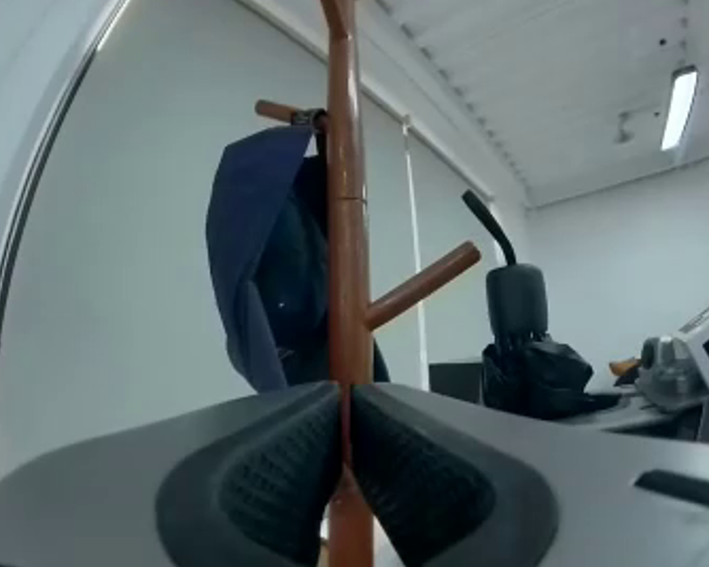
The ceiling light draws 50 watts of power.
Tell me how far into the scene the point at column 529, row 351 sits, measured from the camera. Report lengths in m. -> 0.19
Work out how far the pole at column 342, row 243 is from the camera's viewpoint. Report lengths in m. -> 0.24
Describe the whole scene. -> A reddish-brown wooden coat stand with angled pegs stands in the middle of the view, with dark blue fabric hanging from it, and the gripper's two grey and black fingers are in front. Pale panels cover the wall behind it. To the right are a black object with a curved top, some other items on a surface, and a lit ceiling light.
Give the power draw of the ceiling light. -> 50 watts
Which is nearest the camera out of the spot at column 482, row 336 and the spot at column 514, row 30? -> spot at column 514, row 30
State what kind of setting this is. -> An indoor room with pale walls
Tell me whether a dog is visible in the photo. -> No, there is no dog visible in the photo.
